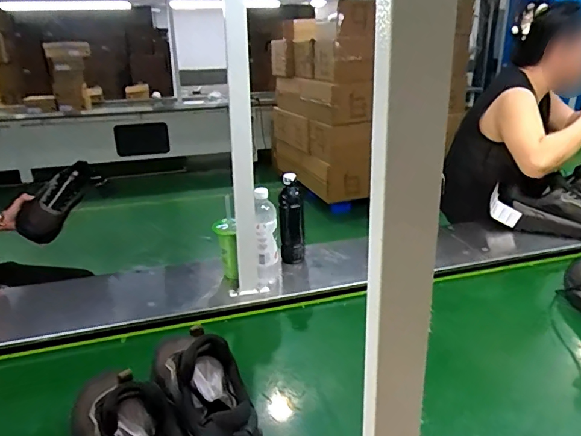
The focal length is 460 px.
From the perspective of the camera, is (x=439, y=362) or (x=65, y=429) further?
(x=439, y=362)

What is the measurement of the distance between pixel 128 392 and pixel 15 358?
1.556 ft

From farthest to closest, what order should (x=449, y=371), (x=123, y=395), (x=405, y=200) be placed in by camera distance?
(x=449, y=371)
(x=123, y=395)
(x=405, y=200)

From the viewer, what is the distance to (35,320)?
3.680ft

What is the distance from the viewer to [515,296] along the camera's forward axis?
101.5 centimetres

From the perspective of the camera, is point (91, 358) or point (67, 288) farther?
point (67, 288)

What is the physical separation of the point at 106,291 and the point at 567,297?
3.522 ft

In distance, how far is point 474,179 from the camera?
4.662ft

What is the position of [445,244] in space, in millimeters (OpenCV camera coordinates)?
(451, 78, 1334)

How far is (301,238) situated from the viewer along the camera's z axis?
45.95 inches

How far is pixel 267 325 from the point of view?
3.243 ft

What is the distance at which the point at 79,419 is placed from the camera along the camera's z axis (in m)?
0.650

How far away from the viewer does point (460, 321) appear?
3.139ft

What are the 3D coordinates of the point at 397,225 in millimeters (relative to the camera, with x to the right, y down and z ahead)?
(68, 5, 289)

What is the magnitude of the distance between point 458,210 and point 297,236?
0.594m

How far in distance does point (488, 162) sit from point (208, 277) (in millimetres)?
898

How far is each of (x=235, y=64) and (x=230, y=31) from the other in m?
0.059

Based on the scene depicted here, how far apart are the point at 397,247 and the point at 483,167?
4.035 feet

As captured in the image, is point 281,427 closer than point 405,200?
No

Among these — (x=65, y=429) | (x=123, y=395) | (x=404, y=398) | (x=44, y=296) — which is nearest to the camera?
(x=404, y=398)

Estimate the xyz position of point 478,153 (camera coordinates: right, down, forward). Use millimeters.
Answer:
(583, -200, 1414)

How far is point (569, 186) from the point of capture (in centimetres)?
124.9

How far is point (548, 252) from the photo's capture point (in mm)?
1161
